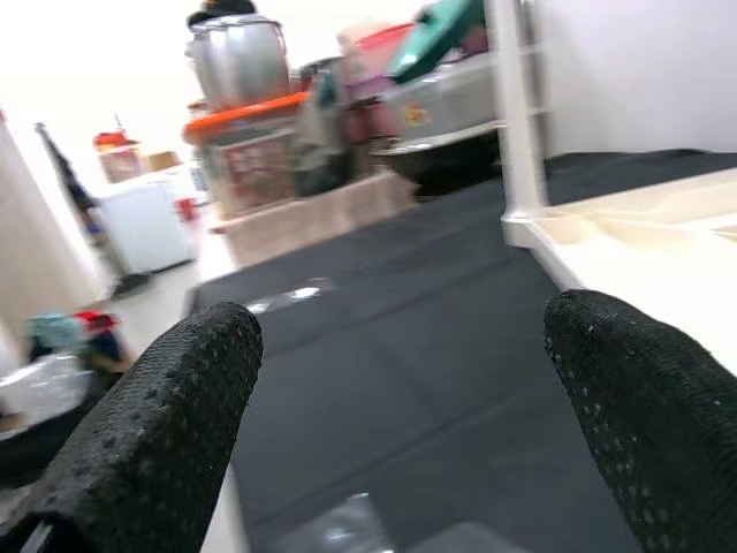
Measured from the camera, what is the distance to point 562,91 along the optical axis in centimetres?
100.1

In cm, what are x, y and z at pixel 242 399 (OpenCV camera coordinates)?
(-2.6, 2.4, 9.0)

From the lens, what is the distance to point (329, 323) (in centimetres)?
49.6

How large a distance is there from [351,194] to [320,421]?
1064mm

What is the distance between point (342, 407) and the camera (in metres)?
0.355

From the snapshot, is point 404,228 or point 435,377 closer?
point 435,377

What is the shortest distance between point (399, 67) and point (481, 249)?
0.668m

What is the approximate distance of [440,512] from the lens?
24.8cm

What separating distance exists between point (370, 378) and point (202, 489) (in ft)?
1.039

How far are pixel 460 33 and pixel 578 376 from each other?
3.297ft

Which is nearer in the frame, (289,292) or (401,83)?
(289,292)

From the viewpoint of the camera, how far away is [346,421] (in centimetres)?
33.8

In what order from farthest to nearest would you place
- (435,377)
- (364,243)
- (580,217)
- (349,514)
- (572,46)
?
1. (572,46)
2. (364,243)
3. (580,217)
4. (435,377)
5. (349,514)

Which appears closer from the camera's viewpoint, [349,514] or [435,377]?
[349,514]

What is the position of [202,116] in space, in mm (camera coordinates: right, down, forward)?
(-462, -418, 1246)

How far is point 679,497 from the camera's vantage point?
0.063 meters

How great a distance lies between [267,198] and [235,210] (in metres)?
0.095

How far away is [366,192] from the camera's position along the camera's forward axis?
1365mm

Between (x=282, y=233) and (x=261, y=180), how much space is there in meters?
0.159

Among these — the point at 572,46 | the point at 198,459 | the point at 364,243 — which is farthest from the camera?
the point at 572,46

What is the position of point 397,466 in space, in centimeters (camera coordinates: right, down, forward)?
(1.3, 11.6, 28.6)

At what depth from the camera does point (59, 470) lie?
5.5 cm

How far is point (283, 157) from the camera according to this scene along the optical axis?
1319mm
